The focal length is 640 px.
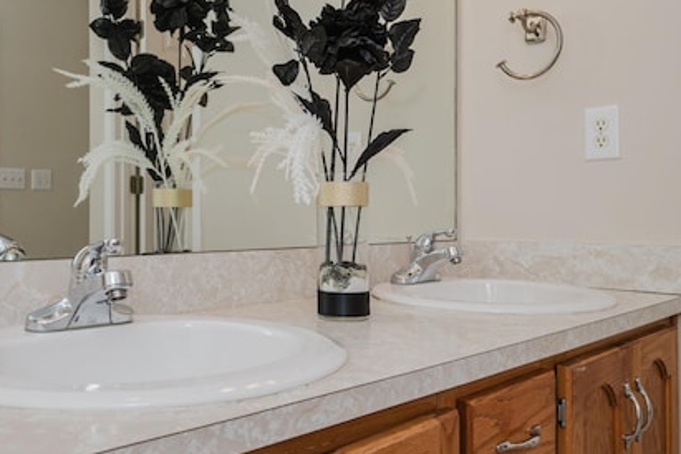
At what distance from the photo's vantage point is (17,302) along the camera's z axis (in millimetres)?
905

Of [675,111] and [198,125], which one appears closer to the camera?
[198,125]

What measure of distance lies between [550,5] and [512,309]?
847mm

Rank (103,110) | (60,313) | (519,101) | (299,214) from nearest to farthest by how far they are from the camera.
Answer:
(60,313) < (103,110) < (299,214) < (519,101)

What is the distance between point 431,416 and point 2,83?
78 cm

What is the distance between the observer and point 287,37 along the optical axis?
1177 mm

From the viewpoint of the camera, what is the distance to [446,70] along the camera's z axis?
1760mm

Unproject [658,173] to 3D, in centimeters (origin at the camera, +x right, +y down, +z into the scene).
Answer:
(67, -12, 142)

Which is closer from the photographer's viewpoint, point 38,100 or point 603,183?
point 38,100

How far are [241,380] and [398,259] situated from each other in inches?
39.5

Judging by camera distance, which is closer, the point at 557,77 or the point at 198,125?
the point at 198,125

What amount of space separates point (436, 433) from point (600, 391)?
0.46 meters

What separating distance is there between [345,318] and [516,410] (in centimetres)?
29

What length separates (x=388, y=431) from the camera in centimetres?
72

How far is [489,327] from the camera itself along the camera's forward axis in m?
1.01

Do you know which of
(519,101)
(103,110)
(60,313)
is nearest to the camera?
(60,313)

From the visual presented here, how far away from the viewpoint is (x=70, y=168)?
3.27 feet

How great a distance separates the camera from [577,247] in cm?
154

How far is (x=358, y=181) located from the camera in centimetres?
111

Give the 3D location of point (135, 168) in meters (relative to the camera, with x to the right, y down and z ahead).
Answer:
(-0.36, -0.10, 1.09)

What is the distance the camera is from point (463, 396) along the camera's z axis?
0.84 metres

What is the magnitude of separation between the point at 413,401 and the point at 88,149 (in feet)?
2.15

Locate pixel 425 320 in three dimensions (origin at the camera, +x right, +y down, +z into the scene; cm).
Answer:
(14, 15, 106)
